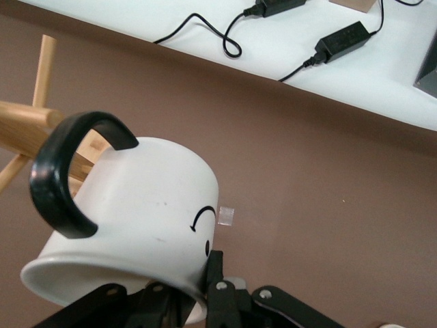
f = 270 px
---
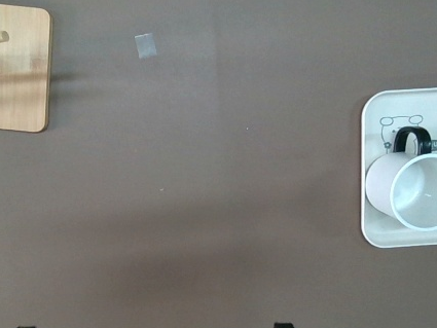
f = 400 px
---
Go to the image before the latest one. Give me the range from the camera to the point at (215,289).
11.5 cm.
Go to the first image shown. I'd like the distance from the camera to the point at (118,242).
11.7 cm.
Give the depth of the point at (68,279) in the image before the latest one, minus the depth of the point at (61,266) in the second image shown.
-39.1 cm.
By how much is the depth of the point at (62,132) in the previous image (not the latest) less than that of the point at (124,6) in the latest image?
41.7 cm.
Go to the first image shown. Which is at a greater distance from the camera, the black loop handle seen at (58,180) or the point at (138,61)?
The point at (138,61).
